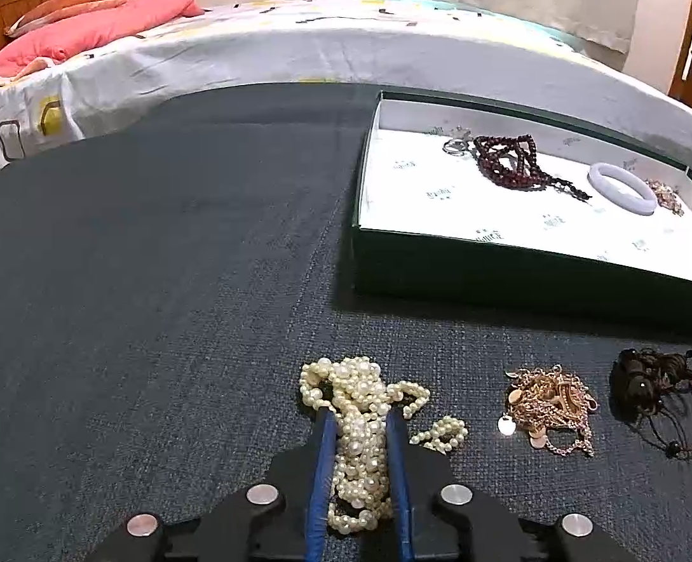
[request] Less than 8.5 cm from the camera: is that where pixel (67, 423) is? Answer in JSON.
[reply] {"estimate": false}
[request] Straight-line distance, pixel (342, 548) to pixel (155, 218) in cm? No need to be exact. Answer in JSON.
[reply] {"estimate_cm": 21}
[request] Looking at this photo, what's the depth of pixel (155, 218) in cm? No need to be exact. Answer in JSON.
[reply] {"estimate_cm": 22}
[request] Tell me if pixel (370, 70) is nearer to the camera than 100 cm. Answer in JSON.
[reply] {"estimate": true}
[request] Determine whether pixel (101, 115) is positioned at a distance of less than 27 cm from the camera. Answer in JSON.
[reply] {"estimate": false}
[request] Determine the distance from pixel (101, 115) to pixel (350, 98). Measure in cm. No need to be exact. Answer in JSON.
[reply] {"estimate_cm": 48}
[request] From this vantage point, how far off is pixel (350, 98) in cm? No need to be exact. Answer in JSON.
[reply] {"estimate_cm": 43}
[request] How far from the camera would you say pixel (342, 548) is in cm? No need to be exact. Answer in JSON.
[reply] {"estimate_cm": 10}
